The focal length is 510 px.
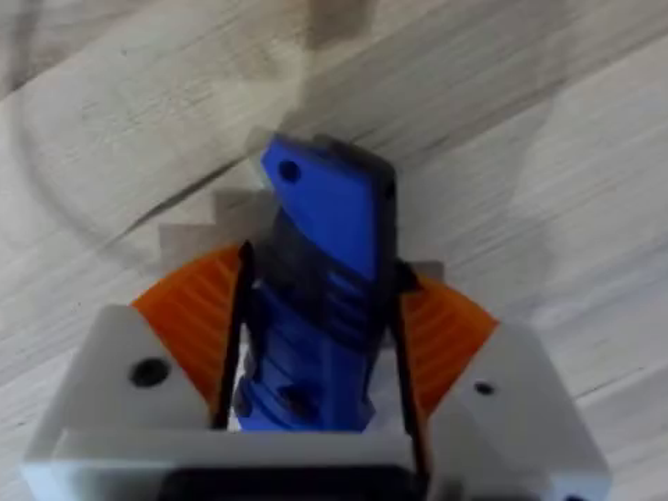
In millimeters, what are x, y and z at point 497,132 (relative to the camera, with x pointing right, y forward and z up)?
(59, 187, 43)

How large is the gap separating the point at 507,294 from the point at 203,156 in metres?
0.14

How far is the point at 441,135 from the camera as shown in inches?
7.32

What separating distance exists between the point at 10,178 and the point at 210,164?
0.240ft

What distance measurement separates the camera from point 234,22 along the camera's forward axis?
164mm

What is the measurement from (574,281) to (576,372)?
0.05 m

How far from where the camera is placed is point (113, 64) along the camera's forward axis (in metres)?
0.17

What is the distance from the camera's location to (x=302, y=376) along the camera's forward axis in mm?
199

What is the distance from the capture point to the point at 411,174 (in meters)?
0.19

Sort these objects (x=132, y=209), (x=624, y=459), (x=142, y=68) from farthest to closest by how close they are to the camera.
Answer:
(x=624, y=459) → (x=132, y=209) → (x=142, y=68)

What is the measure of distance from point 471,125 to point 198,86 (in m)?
0.10

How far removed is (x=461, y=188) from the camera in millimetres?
195

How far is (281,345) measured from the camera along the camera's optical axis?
7.76 inches

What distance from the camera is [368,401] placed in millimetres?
213

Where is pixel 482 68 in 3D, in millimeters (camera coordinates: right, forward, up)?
(51, 177, 63)

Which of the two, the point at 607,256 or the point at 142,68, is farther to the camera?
the point at 607,256

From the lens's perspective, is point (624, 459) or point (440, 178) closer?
point (440, 178)

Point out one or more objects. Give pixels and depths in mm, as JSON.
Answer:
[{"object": "blue screwdriver", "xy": [326, 265], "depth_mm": 188}]
